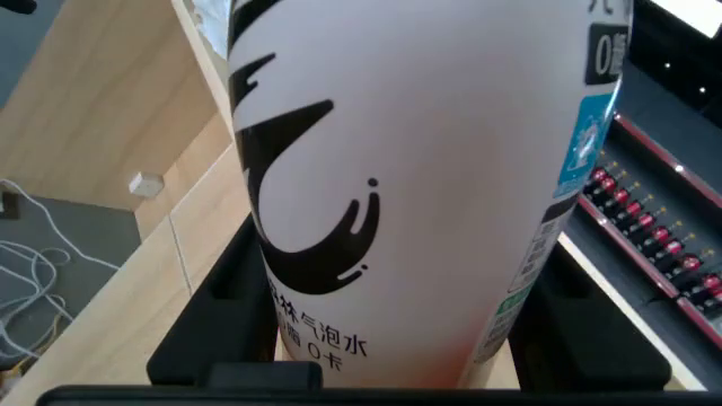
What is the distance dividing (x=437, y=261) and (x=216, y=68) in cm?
45.1

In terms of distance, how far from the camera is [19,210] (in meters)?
1.108

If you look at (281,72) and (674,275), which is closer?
(281,72)

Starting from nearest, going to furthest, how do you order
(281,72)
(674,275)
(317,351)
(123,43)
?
(281,72) < (317,351) < (674,275) < (123,43)

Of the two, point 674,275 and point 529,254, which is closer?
point 529,254

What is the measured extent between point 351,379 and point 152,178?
1.364 meters

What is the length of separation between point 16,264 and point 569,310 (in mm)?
1370

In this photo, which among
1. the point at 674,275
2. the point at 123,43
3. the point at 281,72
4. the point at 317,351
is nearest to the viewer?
the point at 281,72

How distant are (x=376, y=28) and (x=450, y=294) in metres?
0.044

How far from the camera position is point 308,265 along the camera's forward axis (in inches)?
2.60

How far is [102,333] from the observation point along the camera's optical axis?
1.615ft

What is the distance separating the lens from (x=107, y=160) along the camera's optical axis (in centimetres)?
114.1

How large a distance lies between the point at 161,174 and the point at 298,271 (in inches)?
54.85

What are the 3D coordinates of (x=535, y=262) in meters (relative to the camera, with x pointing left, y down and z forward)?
(-0.032, 0.011, 0.068)

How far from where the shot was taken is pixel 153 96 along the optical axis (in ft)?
3.480

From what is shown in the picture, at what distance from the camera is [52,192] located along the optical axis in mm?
1137

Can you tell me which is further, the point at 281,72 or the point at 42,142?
the point at 42,142

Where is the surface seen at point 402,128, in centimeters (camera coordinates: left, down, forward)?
(-0.6, -1.0, 5.1)

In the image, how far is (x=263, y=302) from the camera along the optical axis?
0.080 m

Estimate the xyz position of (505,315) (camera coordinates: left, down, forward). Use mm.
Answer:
(-29, 23, 73)

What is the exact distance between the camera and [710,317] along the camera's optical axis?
0.440 m

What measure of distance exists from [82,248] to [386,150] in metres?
1.416

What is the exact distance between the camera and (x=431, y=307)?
65 millimetres
